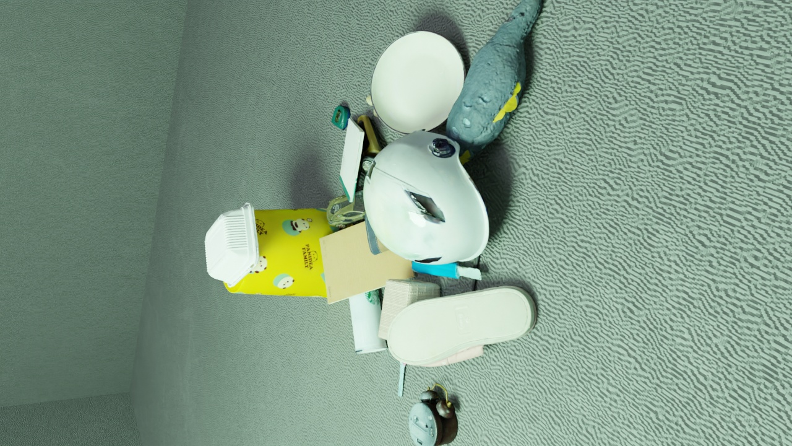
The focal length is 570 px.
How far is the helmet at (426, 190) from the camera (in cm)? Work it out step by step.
Edges: (426, 131), (426, 263)
Real size ≈ 22.3 cm
Size in pixels = 263 - 131 = 132 px
Depth = focal length * real size / size in pixels = 570 * 22.3 / 132 = 96.3 cm
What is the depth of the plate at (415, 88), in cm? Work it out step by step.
Edges: (414, 31), (414, 131)
Real size ≈ 18.7 cm
Size in pixels = 131 - 31 = 100 px
Depth = focal length * real size / size in pixels = 570 * 18.7 / 100 = 106.6 cm
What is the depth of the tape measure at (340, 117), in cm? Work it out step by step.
Edges: (346, 106), (338, 128)
Real size ≈ 5.5 cm
Size in pixels = sqrt((346 - 338)^2 + (128 - 106)^2) = 23 px
Depth = focal length * real size / size in pixels = 570 * 5.5 / 23 = 136.3 cm
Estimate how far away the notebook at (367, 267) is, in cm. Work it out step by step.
Edges: (326, 290), (411, 262)
Real size ≈ 18.7 cm
Size in pixels = sqrt((411 - 326)^2 + (290 - 262)^2) = 89 px
Depth = focal length * real size / size in pixels = 570 * 18.7 / 89 = 119.8 cm
